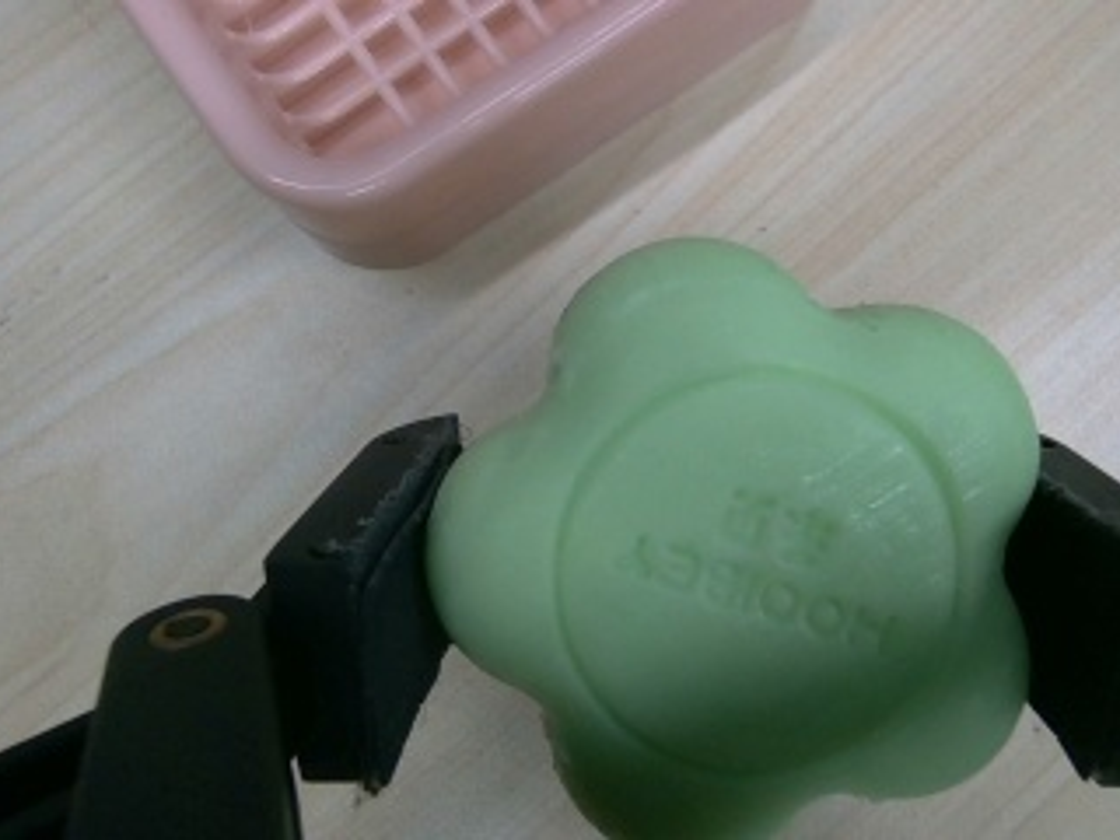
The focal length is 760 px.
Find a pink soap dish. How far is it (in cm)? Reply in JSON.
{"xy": [421, 64], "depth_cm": 13.7}
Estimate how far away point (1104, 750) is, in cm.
7.1
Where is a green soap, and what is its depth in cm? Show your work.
Position in the image: (719, 533)
Opposite edges: (433, 527), (999, 555)
Size in pixels = √((999 - 433)² + (555 - 527)²) = 567 px
Real size ≈ 5.6 cm
Distance = focal length × real size / size in pixels = 760 × 5.6 / 567 = 7.5 cm
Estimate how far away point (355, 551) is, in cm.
6.6
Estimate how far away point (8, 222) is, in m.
0.146
